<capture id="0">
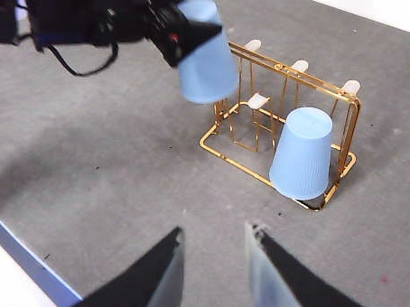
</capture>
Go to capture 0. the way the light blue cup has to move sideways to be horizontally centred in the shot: left.
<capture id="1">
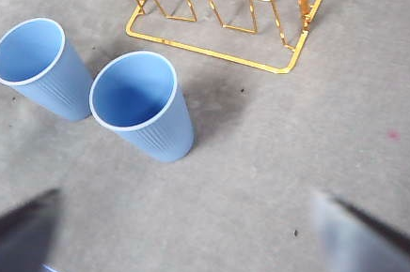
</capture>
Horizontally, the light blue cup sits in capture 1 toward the left.
